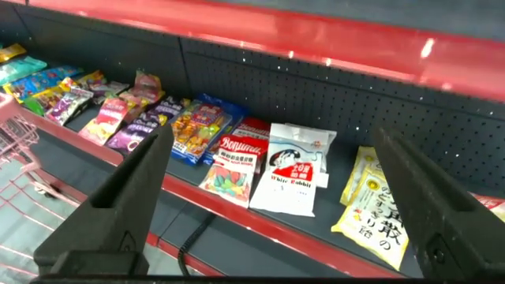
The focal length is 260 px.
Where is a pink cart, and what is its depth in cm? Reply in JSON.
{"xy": [19, 142], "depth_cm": 55.0}
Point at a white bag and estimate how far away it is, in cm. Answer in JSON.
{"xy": [293, 170], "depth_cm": 58.2}
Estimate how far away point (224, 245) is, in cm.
91.0
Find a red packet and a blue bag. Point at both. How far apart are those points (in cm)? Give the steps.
Red packet: pixel (235, 161), depth ≈ 61.2 cm
Blue bag: pixel (200, 129), depth ≈ 70.1 cm
Offset in the image plane ≈ 12.7 cm
Depth offset = 70.1 − 61.2 = 8.9 cm
Distance = √(offset in the image plane² + depth offset²) = √(12.7² + 8.9²) = 15.5 cm
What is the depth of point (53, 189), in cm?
111.4
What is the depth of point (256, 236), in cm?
92.2
